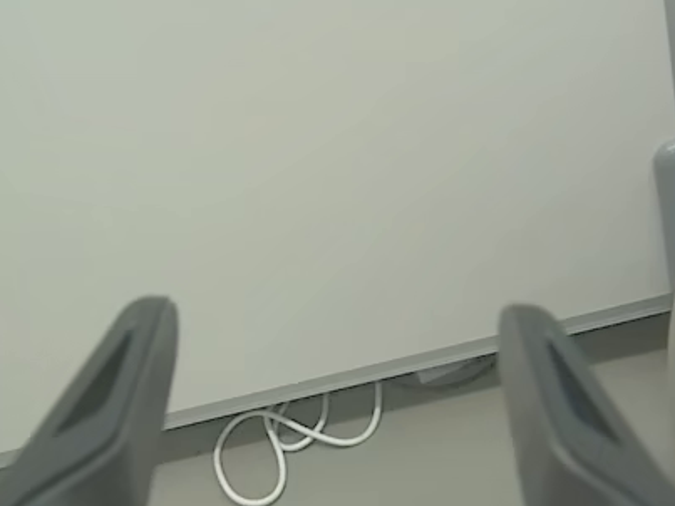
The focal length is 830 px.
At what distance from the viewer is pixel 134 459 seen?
83 millimetres

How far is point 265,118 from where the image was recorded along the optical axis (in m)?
0.732

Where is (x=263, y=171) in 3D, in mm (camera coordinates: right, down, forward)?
(-69, -73, 757)

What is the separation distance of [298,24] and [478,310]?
32.7 centimetres

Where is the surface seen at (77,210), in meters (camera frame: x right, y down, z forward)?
(-0.247, -0.039, 0.780)

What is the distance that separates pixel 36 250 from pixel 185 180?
6.71 inches

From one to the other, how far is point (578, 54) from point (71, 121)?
17.60 inches

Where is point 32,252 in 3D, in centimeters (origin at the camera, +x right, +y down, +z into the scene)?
(-29.9, 0.1, 80.2)

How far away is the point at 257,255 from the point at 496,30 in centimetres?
30.3

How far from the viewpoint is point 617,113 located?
722mm

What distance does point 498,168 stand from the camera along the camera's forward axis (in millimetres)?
750

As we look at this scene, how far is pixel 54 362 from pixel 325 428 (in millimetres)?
301

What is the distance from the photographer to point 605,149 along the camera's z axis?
73.8cm

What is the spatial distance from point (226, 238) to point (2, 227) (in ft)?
0.706

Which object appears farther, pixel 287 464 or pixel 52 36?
pixel 287 464

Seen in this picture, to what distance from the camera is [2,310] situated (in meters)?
0.834

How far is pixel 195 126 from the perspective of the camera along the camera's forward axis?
0.738m

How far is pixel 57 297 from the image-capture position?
0.826 m

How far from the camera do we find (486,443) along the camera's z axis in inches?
32.24
